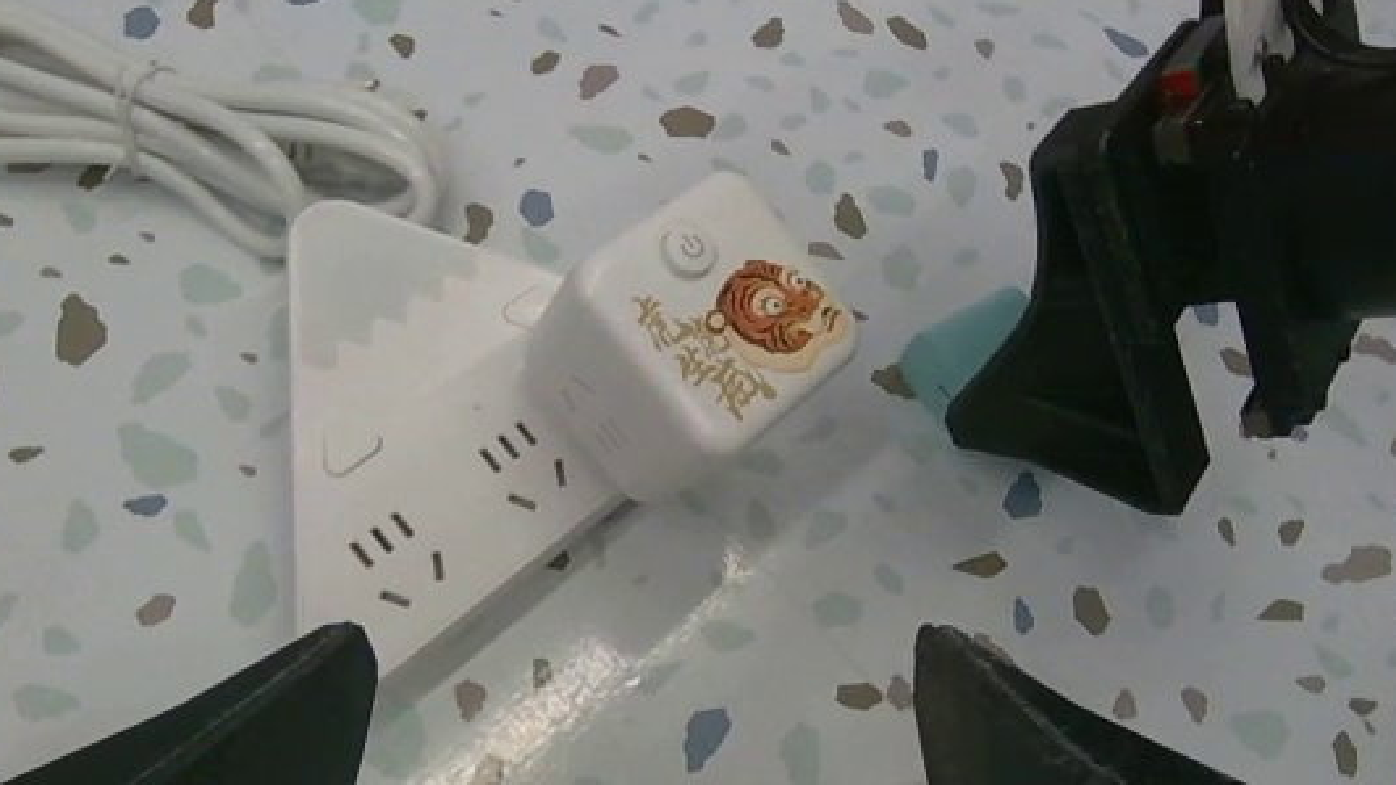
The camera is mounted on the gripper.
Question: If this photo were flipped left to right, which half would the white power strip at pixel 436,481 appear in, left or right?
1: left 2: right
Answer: 2: right

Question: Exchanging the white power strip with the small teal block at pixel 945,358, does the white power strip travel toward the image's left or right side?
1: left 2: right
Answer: 2: right

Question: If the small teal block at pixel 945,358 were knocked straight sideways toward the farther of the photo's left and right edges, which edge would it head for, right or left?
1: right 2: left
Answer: 2: left

